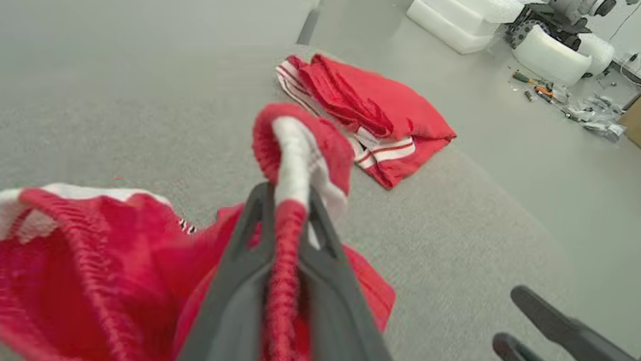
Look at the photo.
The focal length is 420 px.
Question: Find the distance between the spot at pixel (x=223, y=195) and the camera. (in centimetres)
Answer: around 32.4 centimetres

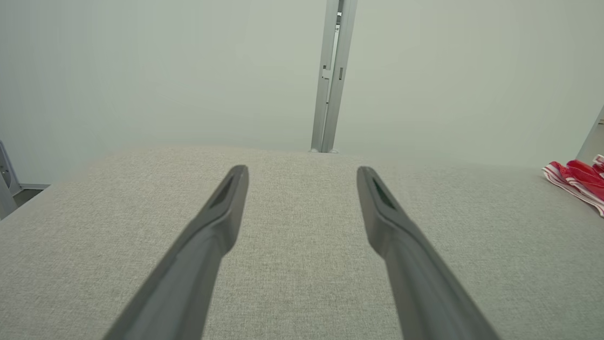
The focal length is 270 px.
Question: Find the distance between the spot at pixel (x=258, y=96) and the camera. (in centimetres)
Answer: around 77.5 centimetres

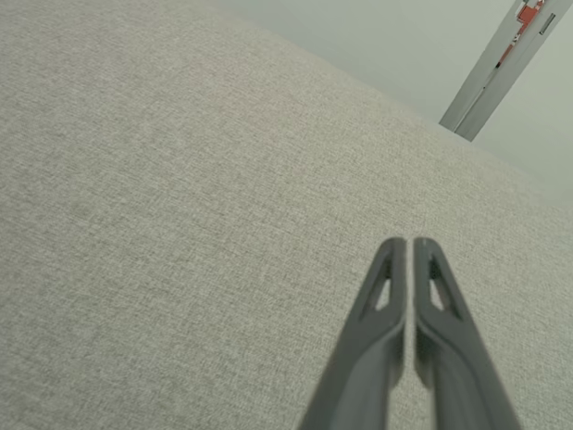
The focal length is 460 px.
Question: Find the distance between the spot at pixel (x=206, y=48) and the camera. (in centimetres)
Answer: around 39.1 centimetres

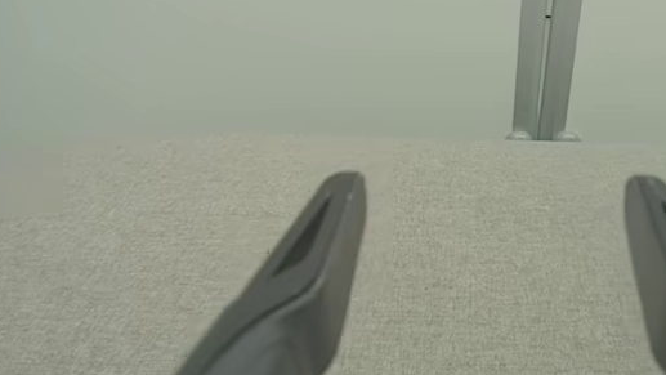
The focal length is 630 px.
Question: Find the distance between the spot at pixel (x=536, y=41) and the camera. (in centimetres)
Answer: around 76.4 centimetres

